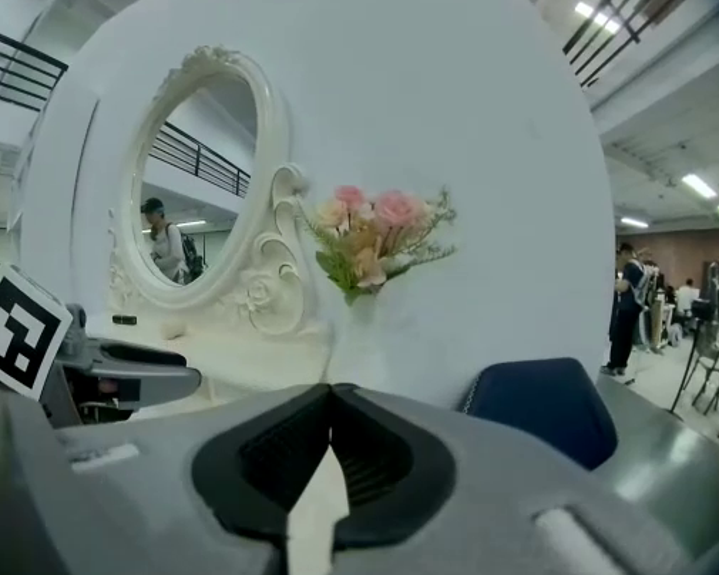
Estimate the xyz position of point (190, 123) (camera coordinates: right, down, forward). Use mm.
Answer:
(-451, -451, 383)

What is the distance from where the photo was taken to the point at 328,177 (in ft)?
1.175

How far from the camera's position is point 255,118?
0.358 m

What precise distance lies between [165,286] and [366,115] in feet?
1.899

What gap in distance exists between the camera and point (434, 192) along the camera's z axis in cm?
35.5

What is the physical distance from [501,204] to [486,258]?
10.7cm

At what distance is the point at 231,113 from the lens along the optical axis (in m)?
0.368

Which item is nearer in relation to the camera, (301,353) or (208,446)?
(208,446)

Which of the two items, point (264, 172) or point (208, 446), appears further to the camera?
point (264, 172)

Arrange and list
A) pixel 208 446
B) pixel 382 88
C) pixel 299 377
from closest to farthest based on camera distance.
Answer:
1. pixel 208 446
2. pixel 299 377
3. pixel 382 88

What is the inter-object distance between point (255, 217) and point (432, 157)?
33.9cm

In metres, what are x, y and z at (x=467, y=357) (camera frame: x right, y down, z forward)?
(0.210, 0.136, 0.392)

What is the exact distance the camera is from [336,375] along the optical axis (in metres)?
0.295

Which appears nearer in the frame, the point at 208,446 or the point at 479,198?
the point at 208,446

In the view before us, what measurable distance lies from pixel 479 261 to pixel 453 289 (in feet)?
0.230

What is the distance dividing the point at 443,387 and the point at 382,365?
19.4cm

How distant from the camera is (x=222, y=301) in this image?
379 mm

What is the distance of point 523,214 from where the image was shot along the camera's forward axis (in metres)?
0.353

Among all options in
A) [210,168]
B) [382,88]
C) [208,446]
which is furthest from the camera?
[210,168]

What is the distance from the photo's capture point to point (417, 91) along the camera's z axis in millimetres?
332

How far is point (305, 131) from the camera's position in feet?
1.141

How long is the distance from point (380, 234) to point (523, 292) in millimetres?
333

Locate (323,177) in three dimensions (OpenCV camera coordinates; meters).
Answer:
(-0.062, -0.202, 0.358)
